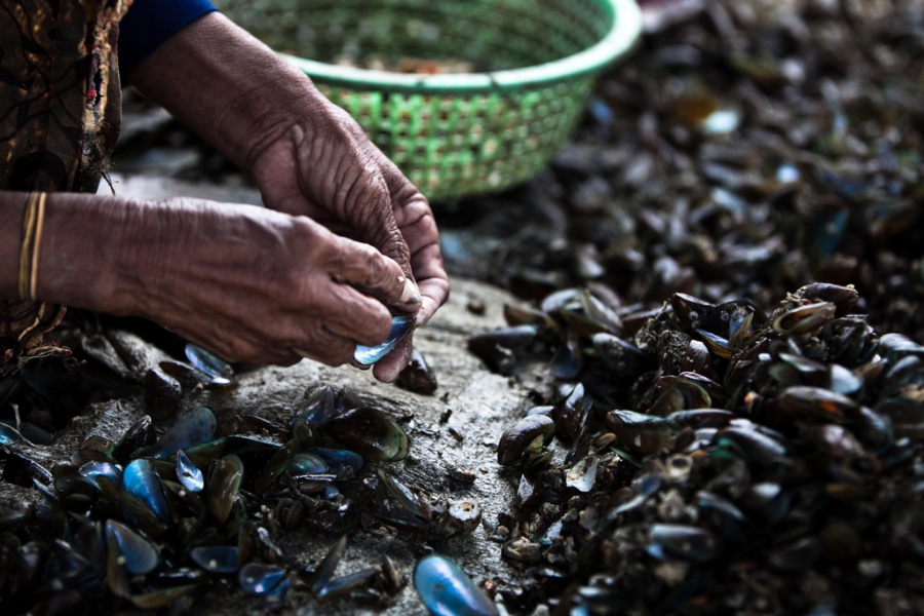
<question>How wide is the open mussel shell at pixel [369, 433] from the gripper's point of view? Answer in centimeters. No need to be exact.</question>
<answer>3 centimeters.</answer>
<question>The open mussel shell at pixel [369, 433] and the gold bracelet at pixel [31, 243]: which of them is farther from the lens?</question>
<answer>The open mussel shell.</answer>
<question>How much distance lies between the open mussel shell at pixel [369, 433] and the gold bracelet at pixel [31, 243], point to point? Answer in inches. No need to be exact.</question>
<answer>9 inches.</answer>
